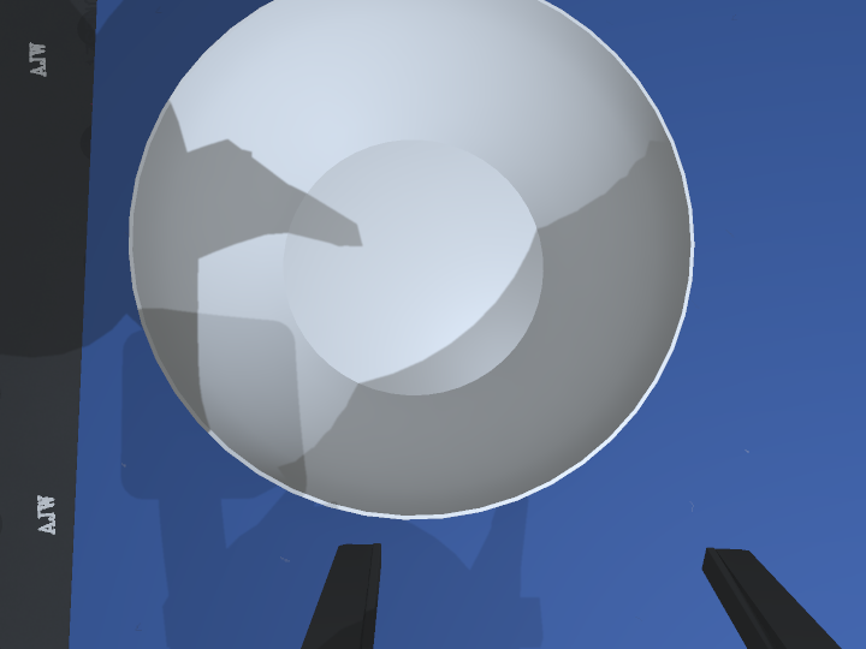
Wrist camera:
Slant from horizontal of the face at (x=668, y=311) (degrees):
74
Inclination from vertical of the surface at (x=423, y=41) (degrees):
33
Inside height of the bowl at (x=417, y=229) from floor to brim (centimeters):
4.7
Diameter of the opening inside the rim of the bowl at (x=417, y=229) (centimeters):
15.2
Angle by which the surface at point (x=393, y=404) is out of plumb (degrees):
44
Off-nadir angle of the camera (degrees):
7
